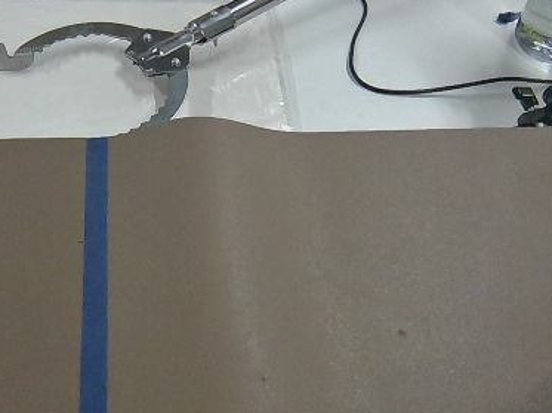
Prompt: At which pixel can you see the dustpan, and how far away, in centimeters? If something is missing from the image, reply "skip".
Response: skip

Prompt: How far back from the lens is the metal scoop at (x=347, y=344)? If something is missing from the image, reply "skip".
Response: skip

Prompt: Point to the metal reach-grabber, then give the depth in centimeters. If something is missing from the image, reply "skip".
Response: (x=202, y=27), 51.9 centimetres

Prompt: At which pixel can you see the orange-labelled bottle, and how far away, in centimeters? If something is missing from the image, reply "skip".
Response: skip

